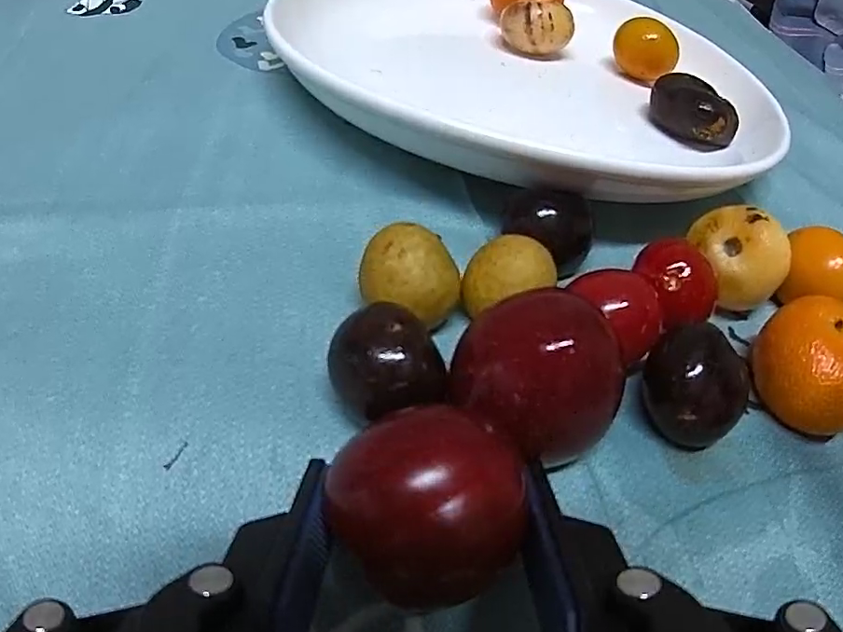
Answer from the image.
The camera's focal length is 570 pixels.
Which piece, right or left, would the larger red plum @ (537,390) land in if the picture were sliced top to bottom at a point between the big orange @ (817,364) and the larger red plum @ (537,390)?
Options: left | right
left
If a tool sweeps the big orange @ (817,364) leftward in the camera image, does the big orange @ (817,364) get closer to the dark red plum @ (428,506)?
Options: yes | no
yes
